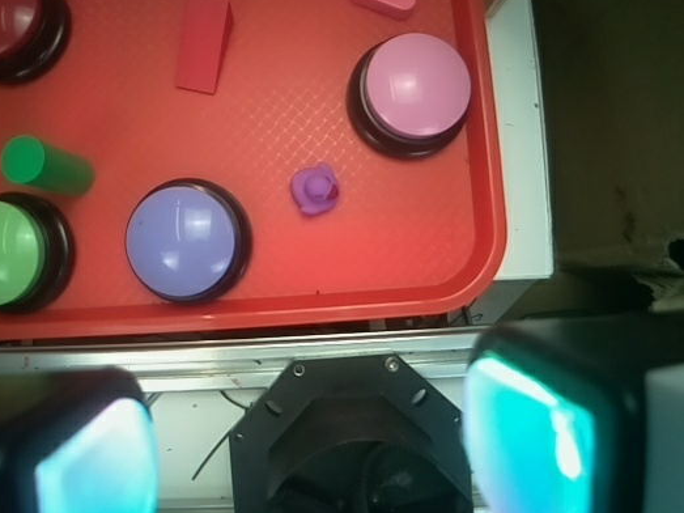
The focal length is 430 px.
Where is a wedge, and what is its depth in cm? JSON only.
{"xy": [204, 43], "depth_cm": 30.7}
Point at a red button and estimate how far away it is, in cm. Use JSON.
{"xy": [3, 15], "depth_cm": 28.2}
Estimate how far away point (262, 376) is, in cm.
29.9
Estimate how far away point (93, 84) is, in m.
0.308
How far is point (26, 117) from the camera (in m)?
0.305
